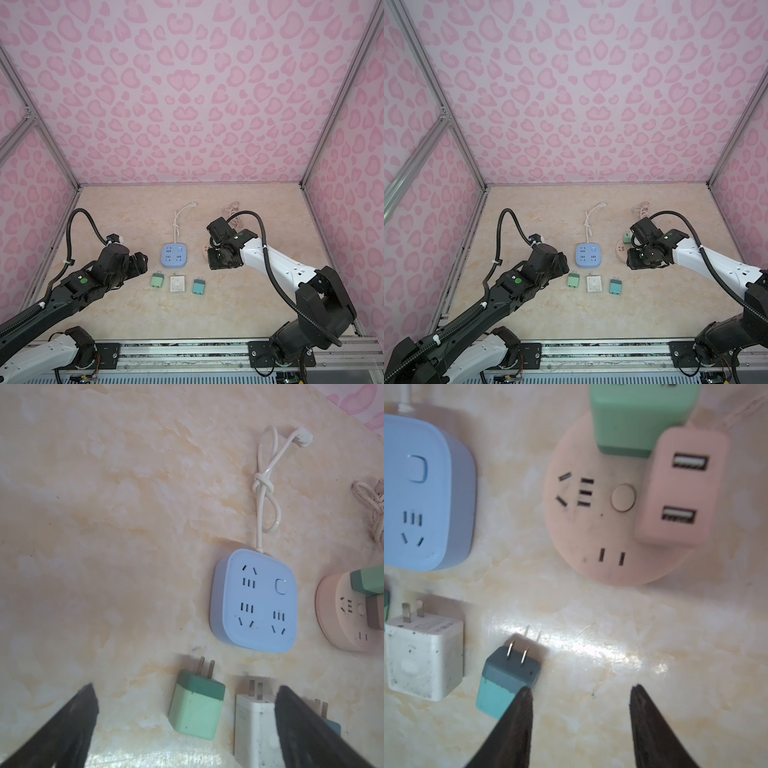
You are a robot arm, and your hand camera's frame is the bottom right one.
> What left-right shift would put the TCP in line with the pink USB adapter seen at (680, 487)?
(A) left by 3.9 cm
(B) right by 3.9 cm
(B) right by 3.9 cm
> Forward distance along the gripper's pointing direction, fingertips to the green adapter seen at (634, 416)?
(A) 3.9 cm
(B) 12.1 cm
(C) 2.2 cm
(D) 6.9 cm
(A) 3.9 cm
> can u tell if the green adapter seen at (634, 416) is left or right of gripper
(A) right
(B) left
(A) right
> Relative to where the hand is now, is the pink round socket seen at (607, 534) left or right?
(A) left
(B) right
(B) right
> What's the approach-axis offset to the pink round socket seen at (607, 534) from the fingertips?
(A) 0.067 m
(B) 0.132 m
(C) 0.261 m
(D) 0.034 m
(A) 0.067 m
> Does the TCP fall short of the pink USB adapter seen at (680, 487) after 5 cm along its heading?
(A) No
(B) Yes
(A) No
